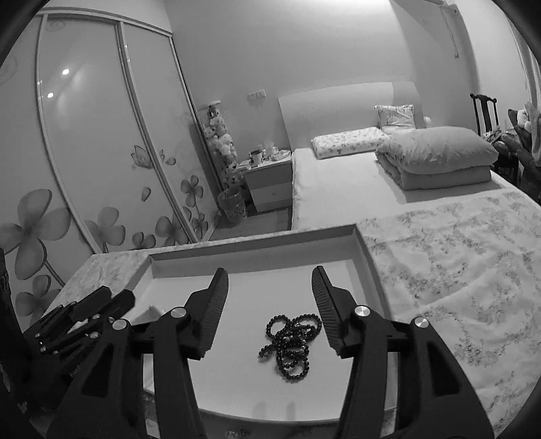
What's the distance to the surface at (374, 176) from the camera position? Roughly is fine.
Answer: 110 centimeters
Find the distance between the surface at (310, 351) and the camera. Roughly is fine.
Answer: 15 centimeters
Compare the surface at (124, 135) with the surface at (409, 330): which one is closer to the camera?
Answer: The surface at (409, 330)
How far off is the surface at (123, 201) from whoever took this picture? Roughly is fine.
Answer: 103 centimeters
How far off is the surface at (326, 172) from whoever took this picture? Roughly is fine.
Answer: 132 centimeters
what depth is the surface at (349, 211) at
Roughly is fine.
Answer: 89 centimeters
